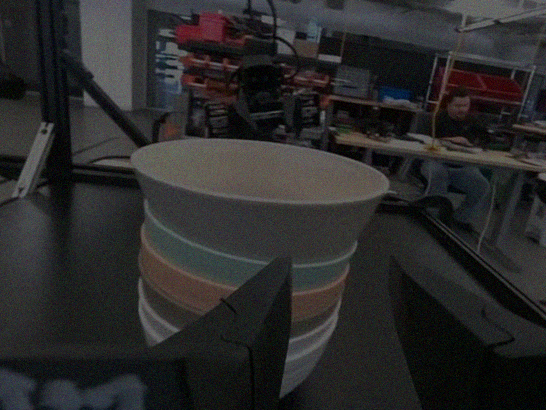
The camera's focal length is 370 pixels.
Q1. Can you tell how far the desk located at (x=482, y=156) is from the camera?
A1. approx. 241.5 cm

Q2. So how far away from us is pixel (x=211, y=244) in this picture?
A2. approx. 20.5 cm

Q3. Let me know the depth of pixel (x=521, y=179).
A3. approx. 267.6 cm

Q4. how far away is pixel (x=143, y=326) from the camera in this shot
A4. approx. 25.3 cm

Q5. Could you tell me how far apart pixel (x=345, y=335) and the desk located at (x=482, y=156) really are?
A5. approx. 249.9 cm

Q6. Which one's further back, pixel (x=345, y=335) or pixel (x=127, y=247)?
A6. pixel (x=127, y=247)

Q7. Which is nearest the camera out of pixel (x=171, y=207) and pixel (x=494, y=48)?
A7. pixel (x=171, y=207)

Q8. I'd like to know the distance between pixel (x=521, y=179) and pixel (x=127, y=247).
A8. approx. 304.4 cm

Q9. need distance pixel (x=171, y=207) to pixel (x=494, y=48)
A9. approx. 520.9 cm

